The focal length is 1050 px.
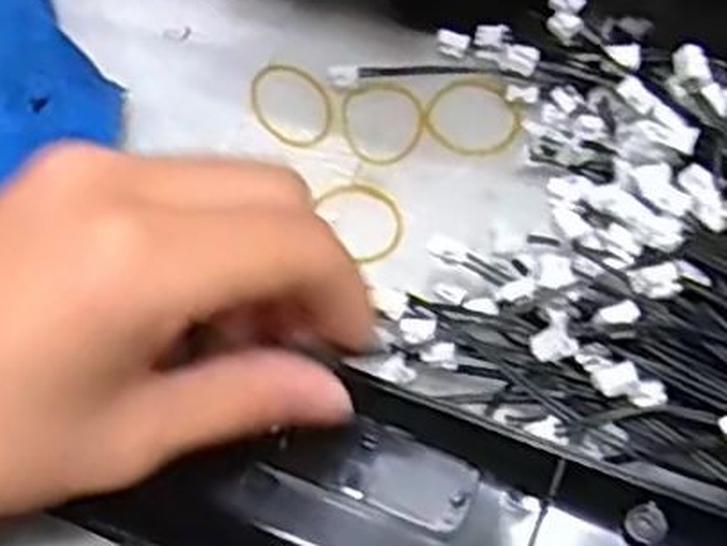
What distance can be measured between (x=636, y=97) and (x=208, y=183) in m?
0.142

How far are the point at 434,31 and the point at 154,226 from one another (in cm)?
18.4

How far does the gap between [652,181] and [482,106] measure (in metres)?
0.078

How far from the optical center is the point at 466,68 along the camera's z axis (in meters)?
0.355

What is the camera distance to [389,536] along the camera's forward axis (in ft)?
0.925

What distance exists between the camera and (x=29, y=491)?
8.20 inches

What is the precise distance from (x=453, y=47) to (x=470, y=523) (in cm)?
16.1

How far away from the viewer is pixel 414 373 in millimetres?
300

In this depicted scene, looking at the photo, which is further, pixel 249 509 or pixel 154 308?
pixel 249 509

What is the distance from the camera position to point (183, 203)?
20.8cm

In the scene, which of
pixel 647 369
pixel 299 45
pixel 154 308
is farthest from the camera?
pixel 299 45

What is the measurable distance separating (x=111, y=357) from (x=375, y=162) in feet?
0.518

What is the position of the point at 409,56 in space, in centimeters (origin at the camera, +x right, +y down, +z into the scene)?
(1.5, -7.3, 35.6)

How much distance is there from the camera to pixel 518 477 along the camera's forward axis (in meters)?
0.281

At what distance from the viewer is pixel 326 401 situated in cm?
24.7

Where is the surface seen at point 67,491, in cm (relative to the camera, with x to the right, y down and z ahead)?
(-6.1, 4.5, 21.3)

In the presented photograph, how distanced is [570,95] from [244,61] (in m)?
0.110

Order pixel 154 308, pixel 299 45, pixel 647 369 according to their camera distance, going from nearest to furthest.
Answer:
pixel 154 308 → pixel 647 369 → pixel 299 45

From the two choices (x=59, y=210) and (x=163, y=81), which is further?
(x=163, y=81)

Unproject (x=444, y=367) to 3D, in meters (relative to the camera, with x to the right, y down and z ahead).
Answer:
(0.023, 0.027, 0.292)

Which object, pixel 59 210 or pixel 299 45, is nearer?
pixel 59 210

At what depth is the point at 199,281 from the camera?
202 mm

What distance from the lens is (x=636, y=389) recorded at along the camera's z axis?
0.271 m
